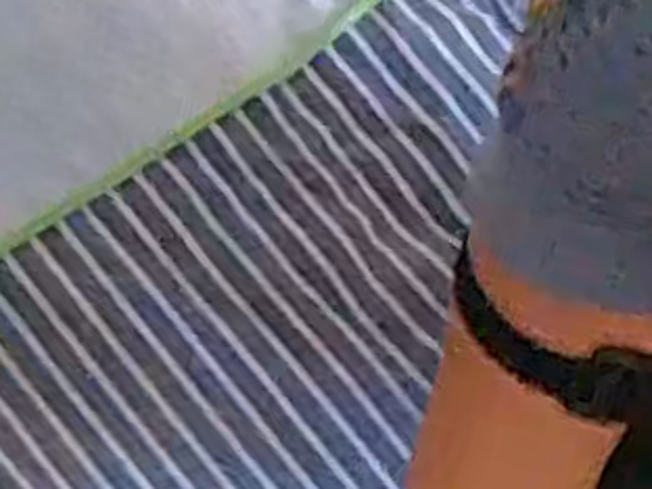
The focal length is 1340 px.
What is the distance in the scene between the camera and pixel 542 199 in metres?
0.40

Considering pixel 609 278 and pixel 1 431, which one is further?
pixel 1 431

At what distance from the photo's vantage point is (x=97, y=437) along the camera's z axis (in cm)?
82.8

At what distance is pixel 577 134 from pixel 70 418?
1.751 ft

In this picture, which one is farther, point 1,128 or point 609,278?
point 1,128

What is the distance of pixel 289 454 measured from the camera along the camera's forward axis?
2.747ft

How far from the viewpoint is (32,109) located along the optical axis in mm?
871

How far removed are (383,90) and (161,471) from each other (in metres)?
0.29

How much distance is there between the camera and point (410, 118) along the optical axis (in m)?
0.89

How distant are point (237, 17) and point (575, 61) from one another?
570 millimetres

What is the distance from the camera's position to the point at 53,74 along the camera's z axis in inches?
34.62

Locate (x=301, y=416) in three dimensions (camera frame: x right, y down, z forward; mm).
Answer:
(-15, 109, 842)

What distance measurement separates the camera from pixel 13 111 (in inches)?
34.16

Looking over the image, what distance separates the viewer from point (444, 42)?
35.65 inches

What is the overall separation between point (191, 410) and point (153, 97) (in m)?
0.21

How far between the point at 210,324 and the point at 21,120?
181 millimetres

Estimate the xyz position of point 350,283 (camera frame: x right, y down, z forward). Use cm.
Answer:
(1.5, 2.5, 86.3)

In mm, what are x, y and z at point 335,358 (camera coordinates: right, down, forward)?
(6, 73, 851)

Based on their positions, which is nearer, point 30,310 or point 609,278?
point 609,278

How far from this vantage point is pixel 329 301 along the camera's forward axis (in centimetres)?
86.0

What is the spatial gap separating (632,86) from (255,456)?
1.765ft
